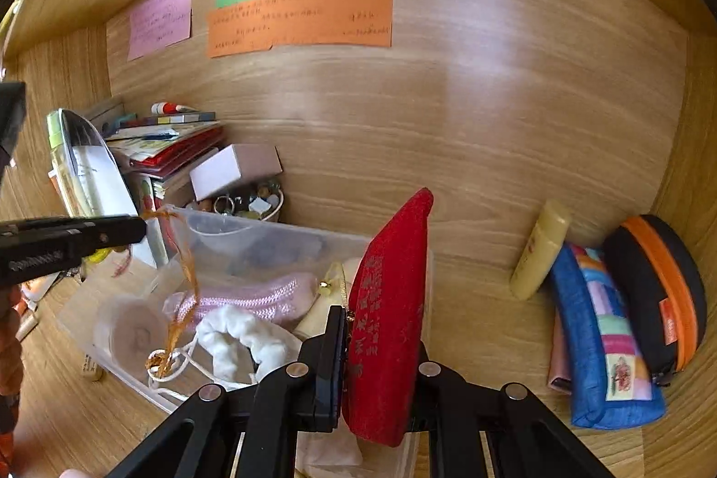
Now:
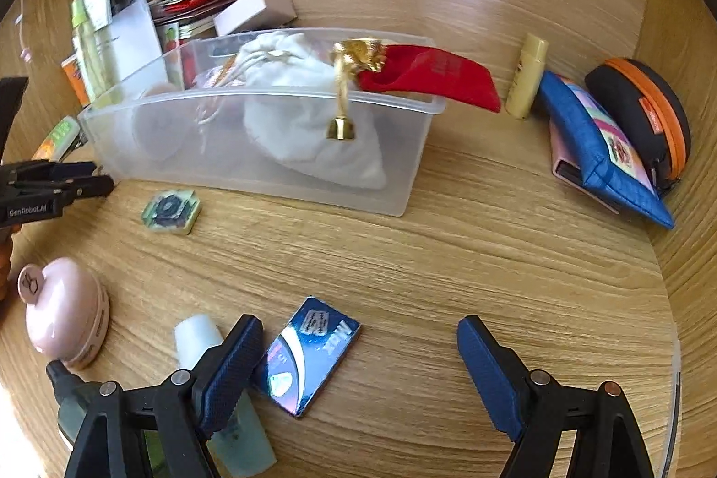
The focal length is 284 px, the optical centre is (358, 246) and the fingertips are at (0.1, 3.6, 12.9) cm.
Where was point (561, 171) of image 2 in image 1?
[557, 383]
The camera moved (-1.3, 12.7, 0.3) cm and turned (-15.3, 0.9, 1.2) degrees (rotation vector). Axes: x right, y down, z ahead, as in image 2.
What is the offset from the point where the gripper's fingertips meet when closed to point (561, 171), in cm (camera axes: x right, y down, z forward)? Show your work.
In image 1: (557, 383)
Lens distortion: too large to triangulate
Estimated depth ~ 19.5 cm
Right of the camera ~ 17.7 cm
Down from the camera ~ -6.6 cm
From the fingertips = (right, down, depth) - fingertips = (17.7, -6.6, 19.5) - (0.1, 3.6, 12.9) = (17.6, -10.2, 6.6) cm
Would the fingertips close on that exact spot? no
